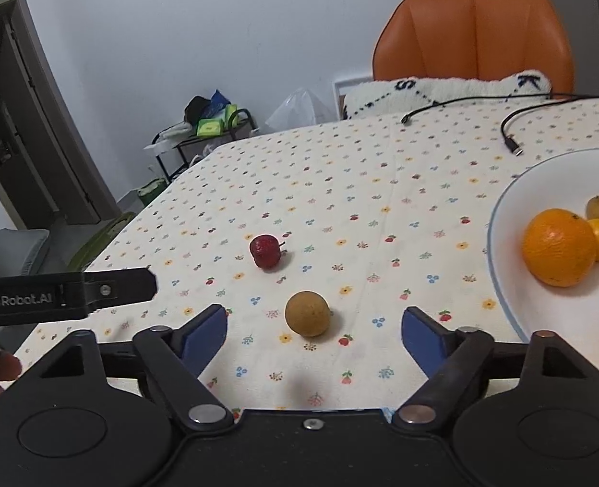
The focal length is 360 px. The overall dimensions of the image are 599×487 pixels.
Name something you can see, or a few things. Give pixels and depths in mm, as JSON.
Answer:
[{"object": "white plate", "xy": [502, 220], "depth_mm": 168}, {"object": "round brown fruit", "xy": [308, 312], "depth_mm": 189}, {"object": "small dark red fruit", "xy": [266, 250], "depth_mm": 254}]

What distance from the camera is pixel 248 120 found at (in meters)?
1.82

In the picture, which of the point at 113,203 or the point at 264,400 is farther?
the point at 113,203

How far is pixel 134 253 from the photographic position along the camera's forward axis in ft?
1.16

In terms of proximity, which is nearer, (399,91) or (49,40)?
(399,91)

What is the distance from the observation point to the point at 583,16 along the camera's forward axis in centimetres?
91.6

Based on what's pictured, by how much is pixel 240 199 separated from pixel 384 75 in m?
0.56

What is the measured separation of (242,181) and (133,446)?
1.238ft

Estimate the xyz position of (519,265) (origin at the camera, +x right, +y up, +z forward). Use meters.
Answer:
(0.110, -0.012, 0.156)

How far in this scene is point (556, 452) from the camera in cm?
3.9

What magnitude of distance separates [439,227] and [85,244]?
275.8cm

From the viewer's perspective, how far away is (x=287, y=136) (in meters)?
0.49

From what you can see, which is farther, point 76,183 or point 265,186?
point 76,183

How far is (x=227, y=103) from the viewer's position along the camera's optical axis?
182.8cm

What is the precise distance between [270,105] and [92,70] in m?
1.39

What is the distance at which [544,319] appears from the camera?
14.0cm

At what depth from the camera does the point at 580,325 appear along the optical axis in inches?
5.25

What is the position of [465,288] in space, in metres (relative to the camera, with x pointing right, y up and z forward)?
(0.094, -0.026, 0.188)
